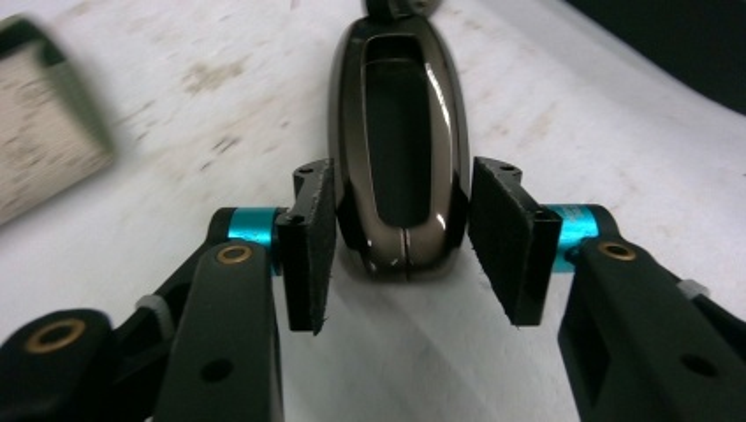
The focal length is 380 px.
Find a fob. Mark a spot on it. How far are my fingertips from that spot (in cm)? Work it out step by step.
Where the fingertips would meet: at (402, 233), depth ≈ 11.2 cm
Fob: at (400, 150), depth ≈ 10.3 cm
Ahead = object depth - fingertip depth = 10.3 - 11.2 = -0.9 cm
Right of the fingertips ≈ -0.1 cm
Down from the fingertips ≈ -2.3 cm
Straight-line distance = √(ahead² + right² + down²) = √((-0.9)² + (-0.1)² + (-2.3)²) = 2.5 cm
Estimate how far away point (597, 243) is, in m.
0.072
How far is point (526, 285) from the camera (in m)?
0.076
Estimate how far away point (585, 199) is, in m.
0.117
